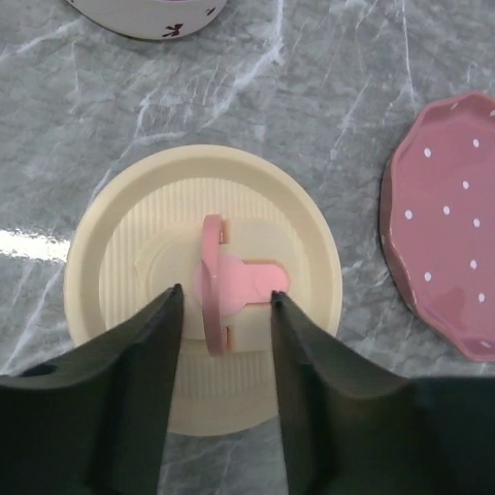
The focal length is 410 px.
If the image were mirrored left to right before planning, on which side, right or left, would the round cream lid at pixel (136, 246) appear?
right

Would a person facing the camera need to reach to their left to get the pink scalloped plate at pixel (475, 226)?
yes

